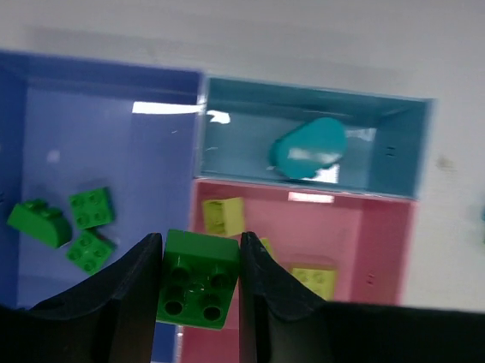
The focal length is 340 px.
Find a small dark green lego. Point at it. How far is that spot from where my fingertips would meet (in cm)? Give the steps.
Where the fingertips would meet: pixel (194, 241), depth ≈ 14.9 cm
Small dark green lego: pixel (200, 270), depth ≈ 12.6 cm
Forward = object depth - fingertip depth = 12.6 - 14.9 = -2.3 cm
Right of the fingertips ≈ 0.3 cm
Down from the fingertips ≈ 0.8 cm
Straight-line distance = √(forward² + right² + down²) = √((-2.3)² + 0.3² + 0.8²) = 2.5 cm
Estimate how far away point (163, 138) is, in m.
0.31
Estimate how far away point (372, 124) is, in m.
0.31
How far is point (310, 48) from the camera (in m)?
0.31
